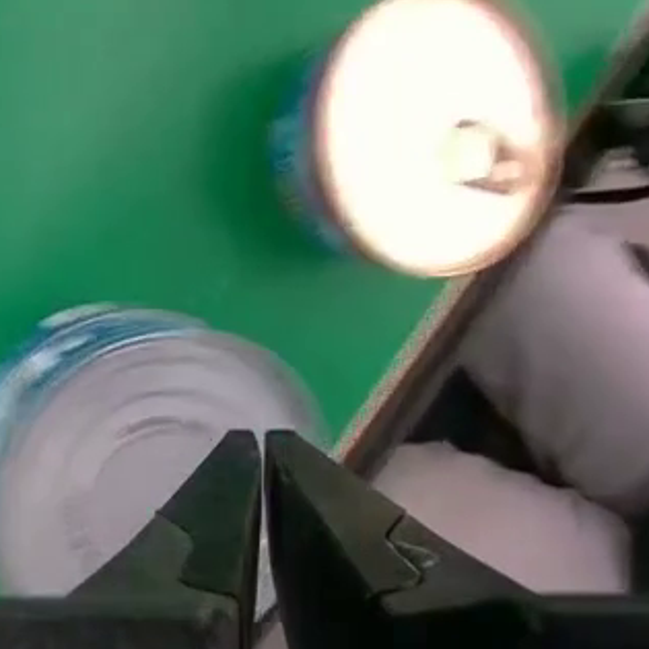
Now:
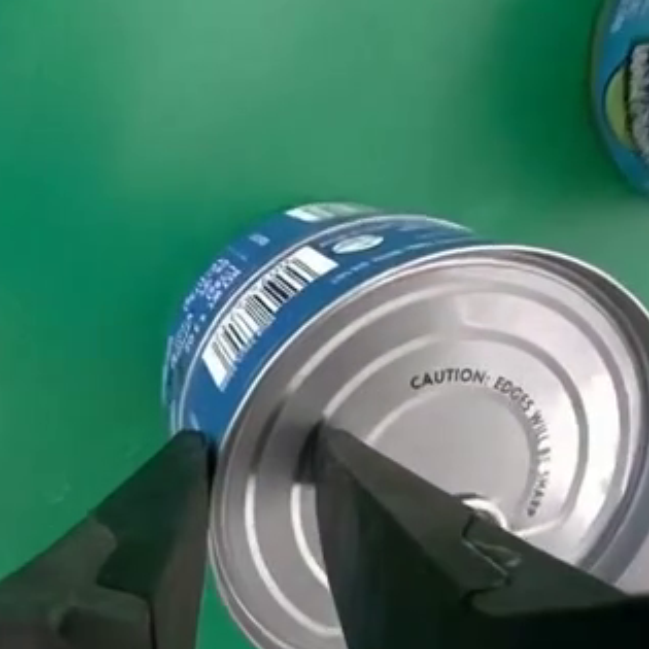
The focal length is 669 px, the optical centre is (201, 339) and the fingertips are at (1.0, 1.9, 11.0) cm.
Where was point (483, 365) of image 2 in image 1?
[170, 413]
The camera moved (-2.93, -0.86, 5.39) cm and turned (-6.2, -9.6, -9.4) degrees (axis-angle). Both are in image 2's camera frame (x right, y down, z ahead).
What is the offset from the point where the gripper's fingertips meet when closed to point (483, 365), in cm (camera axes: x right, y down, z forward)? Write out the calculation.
Match in image 1: (170, 413)
Lens distortion: small
Without the rotation = (170, 413) rotated by (6.2, 9.6, 9.4) degrees = (276, 344)
Shift in x = 276 - 483 = -207 px
Pixels from centre = 276 - 201 = 75 px
Depth = (focal length * move right - pixels from centre * move ahead) / shift = (669 * (-2.93) - 75 * 5.39) / (-207) = (-1960.17 - 404.25) / (-207) = -2364.42 / (-207) = 11.4 cm
Right of the camera = (x - centre x) * depth / focal length = (483 - 201) * 11.4 / 669 = 4.8 cm
Down from the camera = (y - centre y) * depth / focal length = (365 - 339) * 11.4 / 669 = 0.4 cm
From the fingertips = (right, down, depth) - fingertips = (4.8, 0.4, 11.4) - (1.0, 1.9, 11.0) = (3.8, -1.5, 0.4) cm
Between the fingers? maybe
